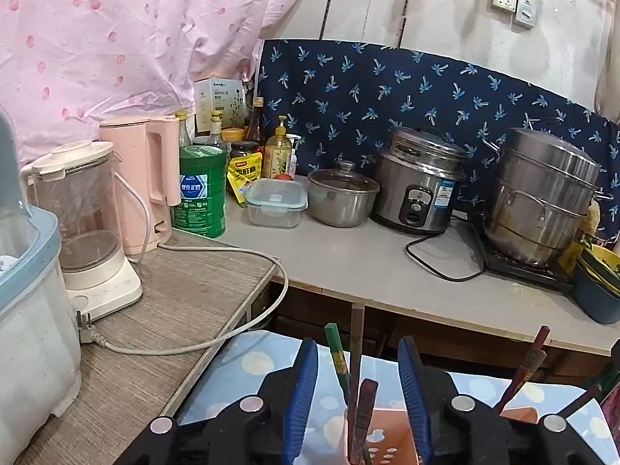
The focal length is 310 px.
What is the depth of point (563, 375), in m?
0.71
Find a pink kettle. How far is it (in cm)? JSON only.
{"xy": [142, 174], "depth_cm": 41.2}
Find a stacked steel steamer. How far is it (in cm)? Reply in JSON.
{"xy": [540, 195], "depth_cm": 61.7}
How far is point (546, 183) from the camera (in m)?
0.60
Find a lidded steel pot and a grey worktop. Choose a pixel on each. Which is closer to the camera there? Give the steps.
Lidded steel pot: pixel (343, 195), depth ≈ 73.8 cm
Grey worktop: pixel (356, 260), depth ≈ 65.7 cm
Comparison: 65.7 < 73.8
Answer: grey worktop
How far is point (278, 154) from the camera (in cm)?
86.5
